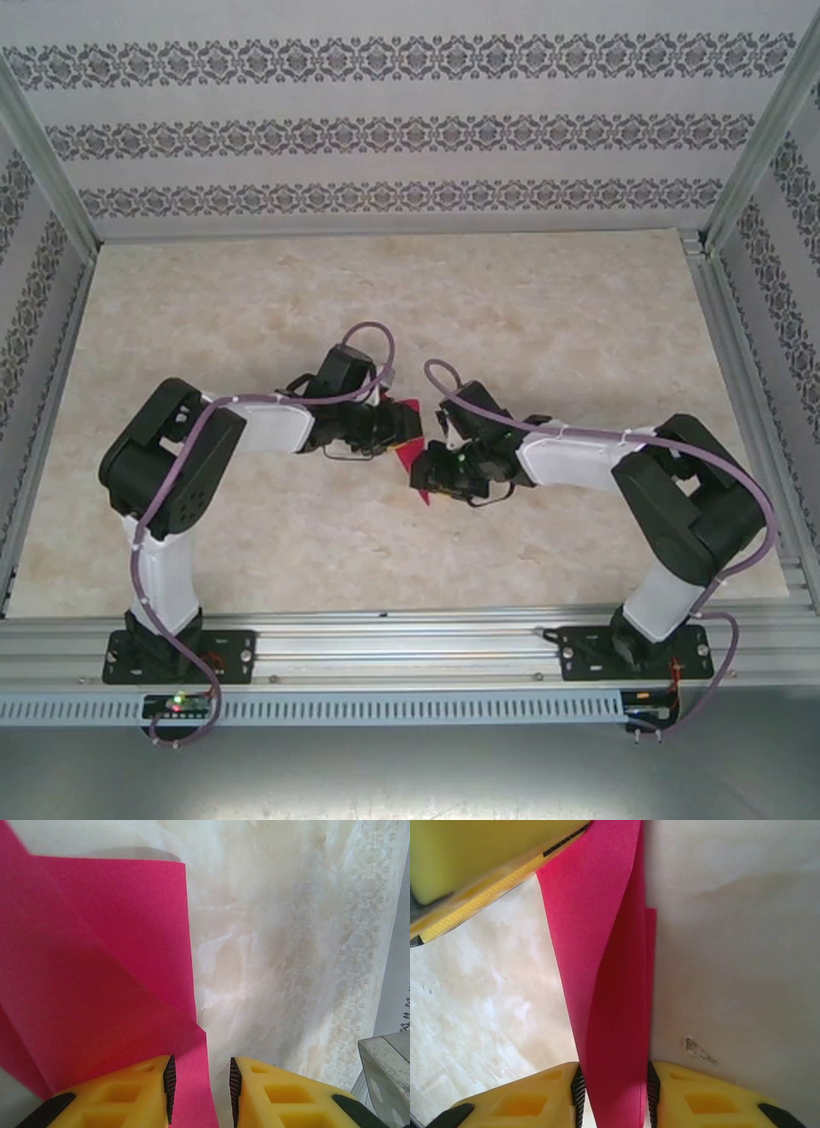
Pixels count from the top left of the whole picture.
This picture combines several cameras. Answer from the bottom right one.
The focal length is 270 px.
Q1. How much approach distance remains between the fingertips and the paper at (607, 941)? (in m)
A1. ~0.010 metres

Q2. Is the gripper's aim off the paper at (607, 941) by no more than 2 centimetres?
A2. Nope

